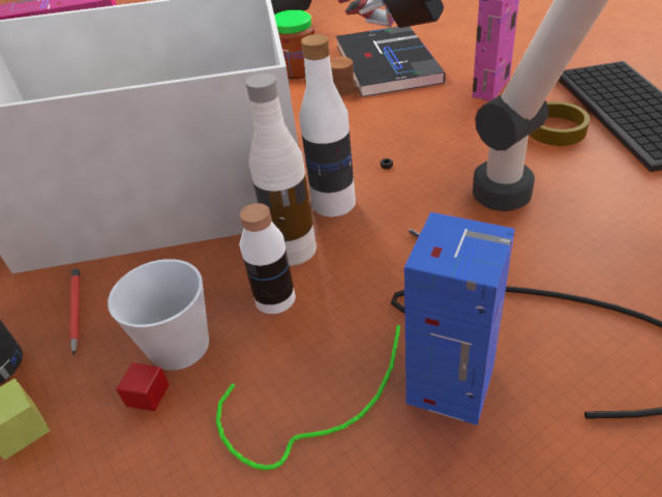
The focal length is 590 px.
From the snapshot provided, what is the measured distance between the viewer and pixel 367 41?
114.3 cm

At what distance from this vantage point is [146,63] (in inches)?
34.38

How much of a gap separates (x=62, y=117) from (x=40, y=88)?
0.936 feet

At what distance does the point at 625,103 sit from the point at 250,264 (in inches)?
26.34

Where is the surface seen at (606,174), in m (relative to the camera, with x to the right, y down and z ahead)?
(0.388, -0.104, 0.803)

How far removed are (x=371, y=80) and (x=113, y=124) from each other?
50.7 centimetres

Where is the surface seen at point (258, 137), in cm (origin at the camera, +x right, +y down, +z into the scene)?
(-7.6, -11.7, 62.6)

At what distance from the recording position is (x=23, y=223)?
72.0cm

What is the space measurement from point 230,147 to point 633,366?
49.8cm

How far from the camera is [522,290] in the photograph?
0.653m

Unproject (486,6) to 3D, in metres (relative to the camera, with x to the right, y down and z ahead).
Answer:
(0.238, -0.369, 0.883)

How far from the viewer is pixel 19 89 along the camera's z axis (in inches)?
34.34

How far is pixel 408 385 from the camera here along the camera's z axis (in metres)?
0.546

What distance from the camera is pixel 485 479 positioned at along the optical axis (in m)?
0.505

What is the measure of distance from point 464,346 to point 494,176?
0.344m

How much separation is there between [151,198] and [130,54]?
0.873 ft

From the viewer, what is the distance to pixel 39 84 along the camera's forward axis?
2.859 ft

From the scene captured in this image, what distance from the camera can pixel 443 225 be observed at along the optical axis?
473 mm
